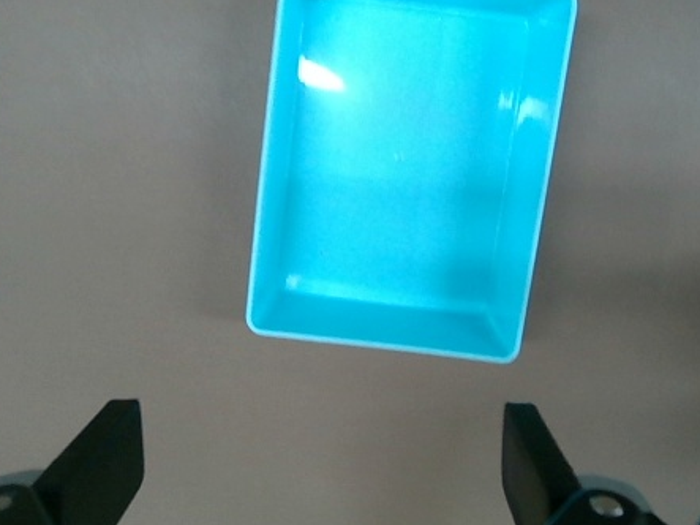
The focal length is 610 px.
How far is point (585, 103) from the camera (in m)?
0.608
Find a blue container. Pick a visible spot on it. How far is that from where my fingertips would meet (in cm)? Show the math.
Where the fingertips would meet: at (322, 437), depth ≈ 16.4 cm
Blue container: at (416, 89), depth ≈ 60.4 cm
Ahead = object depth - fingertip depth = 60.4 - 16.4 = 44.0 cm
Right of the fingertips ≈ 6.5 cm
Down from the fingertips ≈ -17.7 cm
Distance = √(ahead² + right² + down²) = √(44.0² + 6.5² + (-17.7)²) = 47.9 cm
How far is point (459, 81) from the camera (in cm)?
60.4
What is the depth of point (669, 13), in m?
0.595
